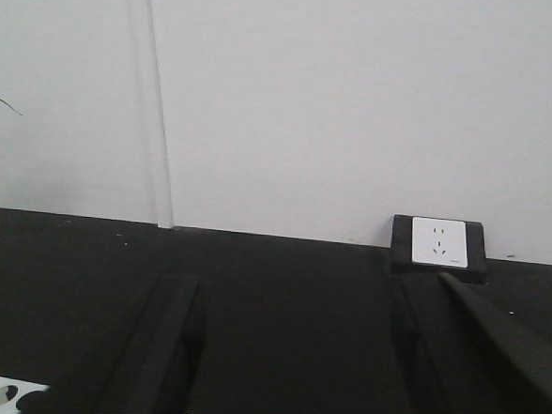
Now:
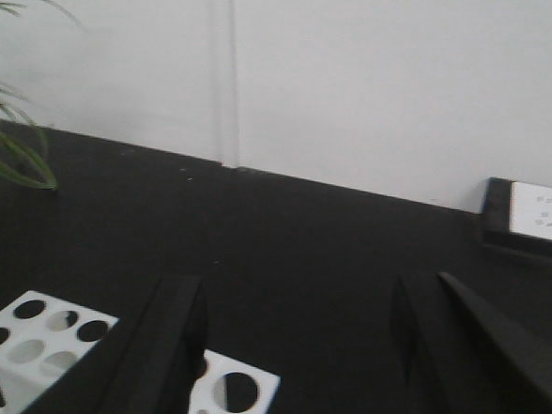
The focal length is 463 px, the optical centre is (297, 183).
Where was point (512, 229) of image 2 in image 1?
[414, 259]
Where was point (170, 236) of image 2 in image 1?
[107, 302]
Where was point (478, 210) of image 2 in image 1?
[389, 245]
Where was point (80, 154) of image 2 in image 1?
[17, 230]
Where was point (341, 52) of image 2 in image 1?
[253, 118]
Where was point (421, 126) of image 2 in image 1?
[331, 176]
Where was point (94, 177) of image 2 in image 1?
[32, 252]
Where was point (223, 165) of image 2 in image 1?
[159, 226]
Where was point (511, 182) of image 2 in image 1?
[412, 217]
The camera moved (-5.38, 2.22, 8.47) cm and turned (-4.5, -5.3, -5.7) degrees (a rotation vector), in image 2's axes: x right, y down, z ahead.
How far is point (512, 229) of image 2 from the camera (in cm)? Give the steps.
Same point in image 1: (414, 259)
Lens distortion: small
Corrected for the turn = (414, 259) rotated by (4.5, 5.3, 5.7) degrees = (453, 237)
Shift in x = 453 - 512 = -59 px
Pixels from centre = 453 - 297 = 156 px
Depth = (focal length * move right - pixels from centre * move ahead) / shift = (463 * (-5.38) - 156 * 8.47) / (-59) = (-2490.94 - 1321.32) / (-59) = -3812.26 / (-59) = 64.6 cm
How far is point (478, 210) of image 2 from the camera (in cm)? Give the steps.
Same point in image 1: (389, 245)
Lens distortion: small
Corrected for the turn = (389, 245) rotated by (4.5, 5.3, 5.7) degrees = (429, 220)
Shift in x = 429 - 478 = -49 px
Pixels from centre = 429 - 297 = 132 px
Depth = (focal length * move right - pixels from centre * move ahead) / shift = (463 * (-5.38) - 132 * 8.47) / (-49) = (-2490.94 - 1118.04) / (-49) = -3608.98 / (-49) = 73.7 cm
